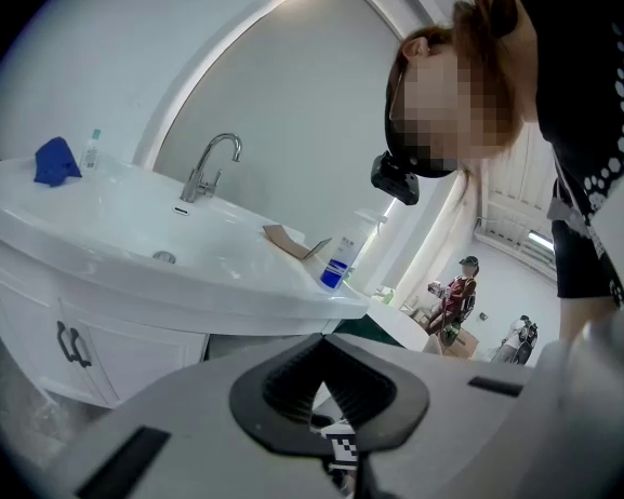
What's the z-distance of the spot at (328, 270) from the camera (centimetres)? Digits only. 43.4
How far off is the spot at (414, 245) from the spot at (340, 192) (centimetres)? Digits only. 143.1
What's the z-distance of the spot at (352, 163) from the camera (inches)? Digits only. 38.8
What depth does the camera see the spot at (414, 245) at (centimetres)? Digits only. 186.7
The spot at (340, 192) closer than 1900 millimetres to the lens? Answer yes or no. Yes.
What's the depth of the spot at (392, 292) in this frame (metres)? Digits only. 1.966
